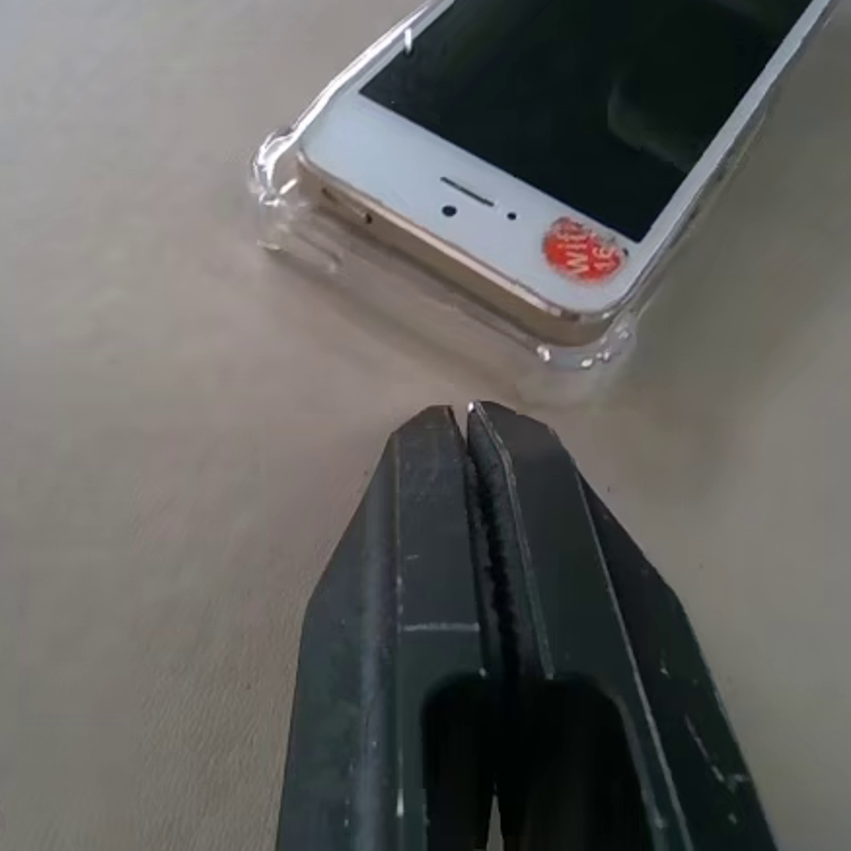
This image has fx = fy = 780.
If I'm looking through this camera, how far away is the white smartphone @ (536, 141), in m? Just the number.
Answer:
0.115
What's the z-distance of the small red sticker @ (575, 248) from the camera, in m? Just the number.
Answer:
0.106
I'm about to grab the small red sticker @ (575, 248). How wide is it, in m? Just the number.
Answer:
0.011
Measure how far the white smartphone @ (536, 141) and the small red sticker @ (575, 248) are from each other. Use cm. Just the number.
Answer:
2.0
